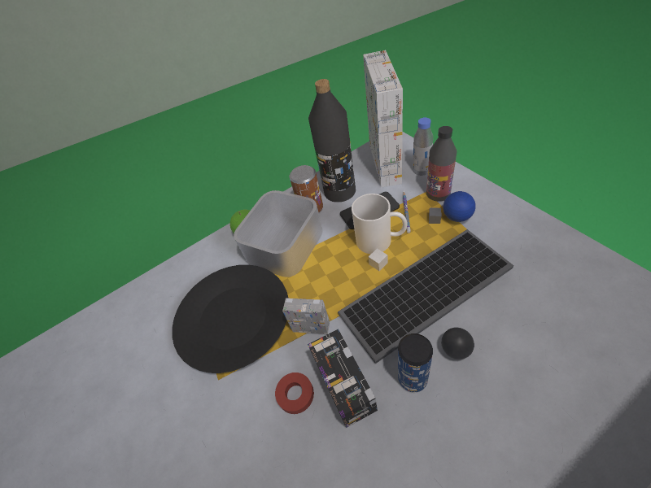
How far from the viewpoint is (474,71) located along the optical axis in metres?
2.426

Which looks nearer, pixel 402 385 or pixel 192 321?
pixel 402 385

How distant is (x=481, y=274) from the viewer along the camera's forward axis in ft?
2.502

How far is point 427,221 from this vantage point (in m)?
0.895

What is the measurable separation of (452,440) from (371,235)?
411 millimetres

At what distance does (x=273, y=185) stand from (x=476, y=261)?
4.635 ft

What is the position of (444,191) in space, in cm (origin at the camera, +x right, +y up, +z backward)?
(29.3, 12.9, -90.6)

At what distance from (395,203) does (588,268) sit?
0.432 meters

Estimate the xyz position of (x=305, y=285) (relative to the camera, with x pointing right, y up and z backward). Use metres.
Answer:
(-0.045, -0.095, -0.832)

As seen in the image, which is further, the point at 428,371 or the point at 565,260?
the point at 565,260

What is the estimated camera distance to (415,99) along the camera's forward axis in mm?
2322

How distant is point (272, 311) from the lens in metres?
0.794

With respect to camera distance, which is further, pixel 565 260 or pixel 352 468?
pixel 565 260

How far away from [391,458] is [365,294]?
304 mm

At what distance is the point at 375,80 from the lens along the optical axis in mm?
823

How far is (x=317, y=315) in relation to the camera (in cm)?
68.8

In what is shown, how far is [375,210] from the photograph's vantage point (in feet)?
2.811
